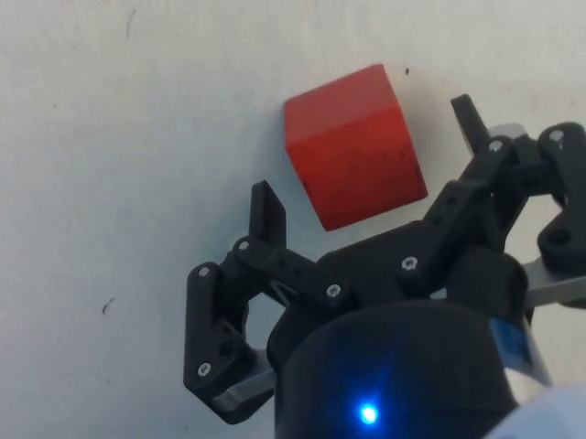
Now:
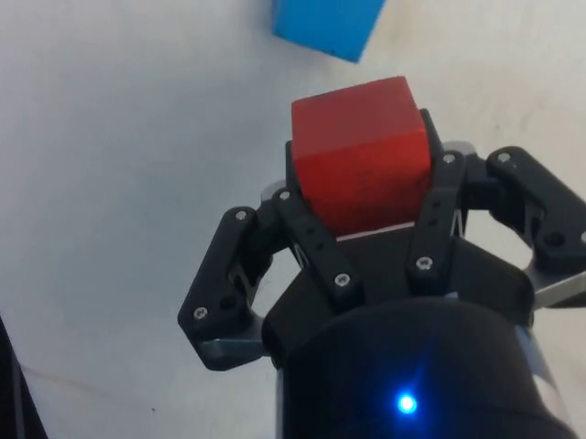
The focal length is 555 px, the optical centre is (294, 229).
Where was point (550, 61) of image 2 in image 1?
out of view
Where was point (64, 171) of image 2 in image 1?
out of view
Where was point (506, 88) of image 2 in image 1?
out of view
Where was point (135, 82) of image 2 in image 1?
out of view
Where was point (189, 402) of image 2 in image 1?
out of view
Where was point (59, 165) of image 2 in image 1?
out of view
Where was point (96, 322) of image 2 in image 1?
out of view
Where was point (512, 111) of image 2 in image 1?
out of view
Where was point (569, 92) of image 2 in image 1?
out of view
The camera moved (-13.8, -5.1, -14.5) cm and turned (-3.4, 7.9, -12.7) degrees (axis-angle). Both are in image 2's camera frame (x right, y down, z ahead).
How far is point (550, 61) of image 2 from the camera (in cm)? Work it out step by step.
Match in image 1: out of view, so can't triangulate
Depth: about 35.1 cm
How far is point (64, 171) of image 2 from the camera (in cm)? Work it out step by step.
Match in image 1: out of view, so can't triangulate
Depth: about 40.1 cm
